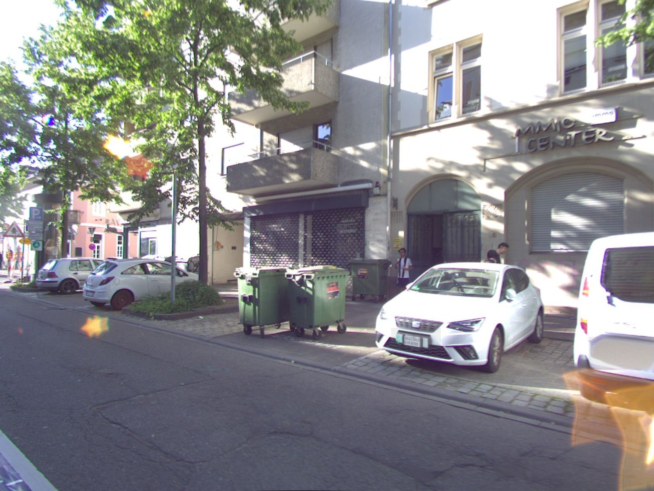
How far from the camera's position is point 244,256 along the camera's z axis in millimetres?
21973

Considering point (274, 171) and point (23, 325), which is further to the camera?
point (274, 171)

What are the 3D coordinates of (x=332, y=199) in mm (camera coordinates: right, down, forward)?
(182, -1624, 14865)

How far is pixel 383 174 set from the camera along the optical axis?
13.7m

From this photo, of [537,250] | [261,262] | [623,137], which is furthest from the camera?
[261,262]

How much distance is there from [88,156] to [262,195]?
744cm

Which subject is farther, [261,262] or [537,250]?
[261,262]

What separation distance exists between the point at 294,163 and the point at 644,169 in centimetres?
958

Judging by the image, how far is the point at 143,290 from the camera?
11953 mm

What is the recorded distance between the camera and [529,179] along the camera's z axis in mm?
11112

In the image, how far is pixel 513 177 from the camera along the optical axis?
11.3 meters

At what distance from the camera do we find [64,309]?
1256 centimetres

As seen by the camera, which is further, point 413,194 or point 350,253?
point 350,253

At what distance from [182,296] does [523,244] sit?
9.36m

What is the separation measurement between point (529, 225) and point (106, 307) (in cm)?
1183

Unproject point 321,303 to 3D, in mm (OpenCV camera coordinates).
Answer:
(-120, 1052, 7563)

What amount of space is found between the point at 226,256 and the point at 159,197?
324 inches

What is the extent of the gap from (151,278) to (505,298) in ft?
33.0

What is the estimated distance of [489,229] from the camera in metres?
11.6

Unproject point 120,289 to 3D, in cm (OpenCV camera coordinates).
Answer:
(-593, 124, 1140)

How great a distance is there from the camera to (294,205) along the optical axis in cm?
1542

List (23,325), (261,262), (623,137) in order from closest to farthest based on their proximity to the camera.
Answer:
(23,325) < (623,137) < (261,262)

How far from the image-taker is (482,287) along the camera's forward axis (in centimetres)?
773
